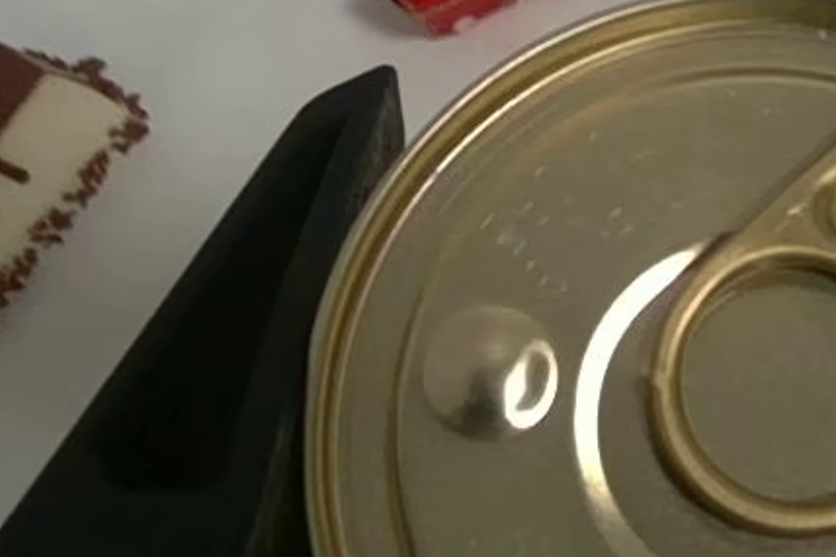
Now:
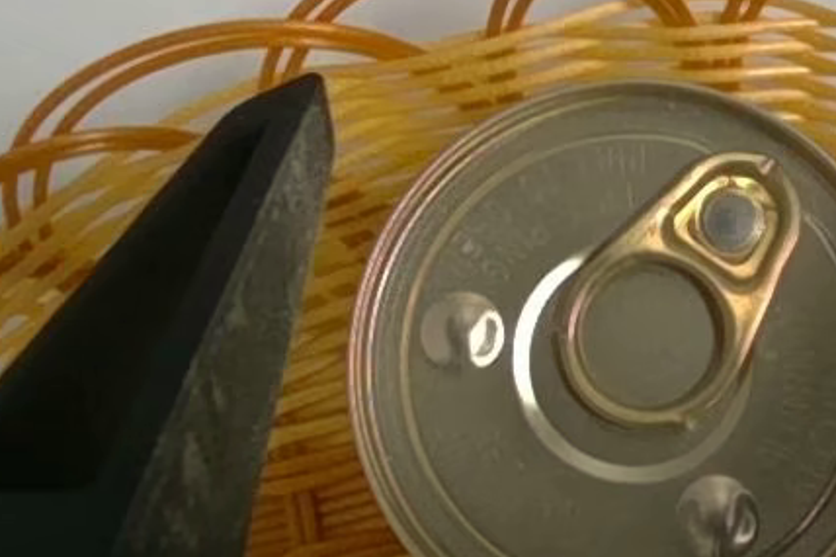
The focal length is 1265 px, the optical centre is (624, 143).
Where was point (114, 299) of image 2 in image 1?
on the gripper
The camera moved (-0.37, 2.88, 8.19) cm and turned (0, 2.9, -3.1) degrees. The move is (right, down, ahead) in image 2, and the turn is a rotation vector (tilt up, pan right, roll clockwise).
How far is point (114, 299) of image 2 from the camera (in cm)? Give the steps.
Same point in image 1: it moves with the camera, so can't triangulate
Estimated depth ≈ 9.1 cm
